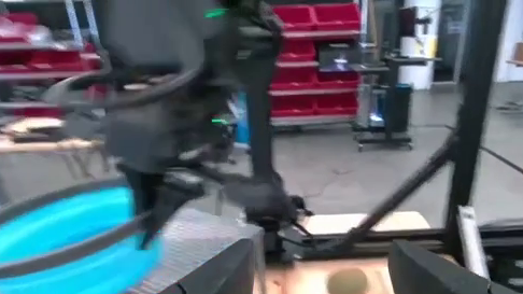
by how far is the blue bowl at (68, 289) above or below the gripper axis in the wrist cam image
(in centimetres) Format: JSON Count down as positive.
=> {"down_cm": 11.8}
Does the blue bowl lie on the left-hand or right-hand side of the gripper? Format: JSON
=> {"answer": "left"}
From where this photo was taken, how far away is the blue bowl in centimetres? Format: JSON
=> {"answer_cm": 29.4}
